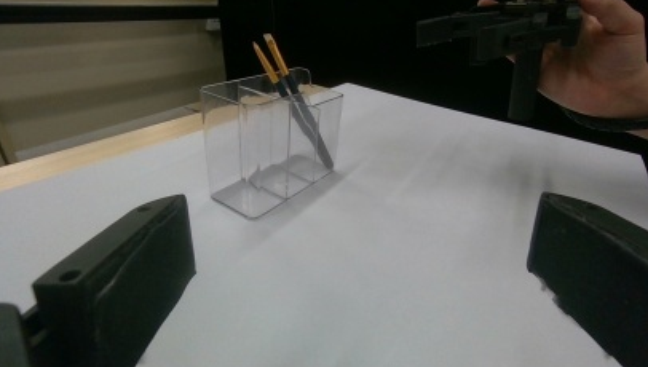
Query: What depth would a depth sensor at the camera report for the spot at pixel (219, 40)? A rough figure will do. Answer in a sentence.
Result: The estimated depth of the spot at pixel (219, 40) from the camera is 1720 millimetres.
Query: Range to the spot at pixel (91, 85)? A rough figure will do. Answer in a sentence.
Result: The distance from the camera to the spot at pixel (91, 85) comes out to 1343 millimetres.
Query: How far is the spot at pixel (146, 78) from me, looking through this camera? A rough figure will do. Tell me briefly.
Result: The depth of the spot at pixel (146, 78) is 1501 millimetres.
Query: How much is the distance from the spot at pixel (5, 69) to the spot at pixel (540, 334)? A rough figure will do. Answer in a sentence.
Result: The spot at pixel (5, 69) and the spot at pixel (540, 334) are 1552 millimetres apart.
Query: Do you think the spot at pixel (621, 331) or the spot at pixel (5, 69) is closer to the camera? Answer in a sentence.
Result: For the spot at pixel (621, 331) versus the spot at pixel (5, 69), closer to the camera is the spot at pixel (621, 331).
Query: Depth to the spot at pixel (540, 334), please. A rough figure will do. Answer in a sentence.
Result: Looking through the camera, the spot at pixel (540, 334) is about 219 millimetres away.
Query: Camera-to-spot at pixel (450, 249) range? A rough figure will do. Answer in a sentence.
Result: The camera is separated from the spot at pixel (450, 249) by 284 millimetres.
